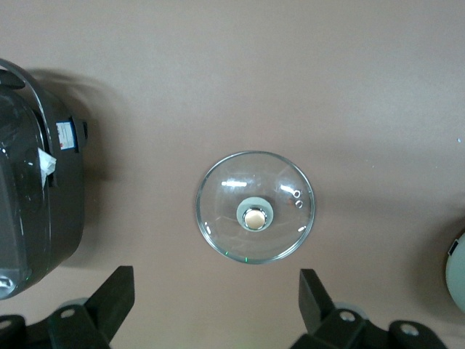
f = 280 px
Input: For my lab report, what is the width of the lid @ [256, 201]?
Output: 9.4in
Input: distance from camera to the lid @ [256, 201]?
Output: 21.1in
